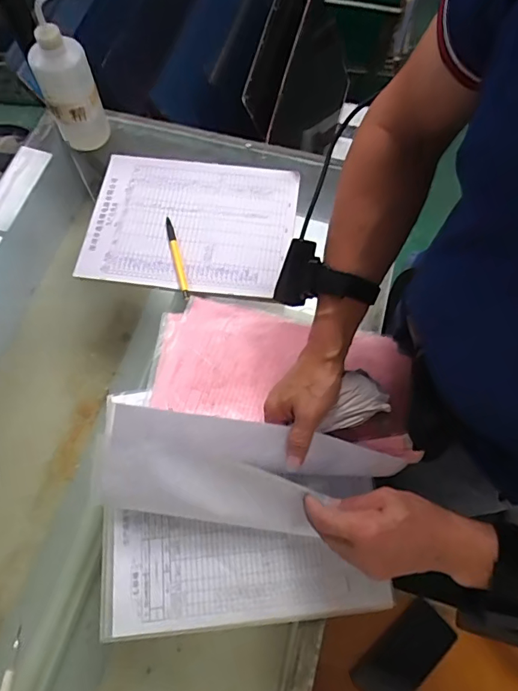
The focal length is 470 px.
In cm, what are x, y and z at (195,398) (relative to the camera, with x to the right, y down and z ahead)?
(-7.8, 6.5, 57.6)

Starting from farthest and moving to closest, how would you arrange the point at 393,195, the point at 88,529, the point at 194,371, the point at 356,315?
the point at 88,529, the point at 194,371, the point at 356,315, the point at 393,195

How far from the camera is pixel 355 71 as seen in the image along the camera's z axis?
1210 mm

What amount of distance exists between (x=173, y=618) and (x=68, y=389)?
0.441 m

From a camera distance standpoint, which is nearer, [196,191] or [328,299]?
[328,299]

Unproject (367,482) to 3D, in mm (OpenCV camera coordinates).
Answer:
(123, 155, 529)

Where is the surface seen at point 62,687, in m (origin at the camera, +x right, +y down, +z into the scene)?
(-0.263, 0.458, 0.626)

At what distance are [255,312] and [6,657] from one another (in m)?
0.570

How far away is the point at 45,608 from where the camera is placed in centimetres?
65.0

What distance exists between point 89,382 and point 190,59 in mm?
663

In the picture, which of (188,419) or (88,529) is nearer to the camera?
(188,419)

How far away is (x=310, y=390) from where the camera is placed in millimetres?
465

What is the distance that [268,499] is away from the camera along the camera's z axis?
49.3 centimetres

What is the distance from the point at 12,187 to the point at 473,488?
2.606 feet

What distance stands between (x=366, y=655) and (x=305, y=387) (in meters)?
0.531

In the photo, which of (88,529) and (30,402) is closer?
(88,529)

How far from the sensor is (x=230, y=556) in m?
0.511

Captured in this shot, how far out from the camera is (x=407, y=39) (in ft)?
5.182

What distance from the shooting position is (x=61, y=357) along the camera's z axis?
810mm

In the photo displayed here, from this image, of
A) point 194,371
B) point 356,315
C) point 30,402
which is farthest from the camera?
point 30,402

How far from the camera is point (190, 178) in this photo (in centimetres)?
69.9

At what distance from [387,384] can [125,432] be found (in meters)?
0.325

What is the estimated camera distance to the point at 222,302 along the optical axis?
2.053 ft
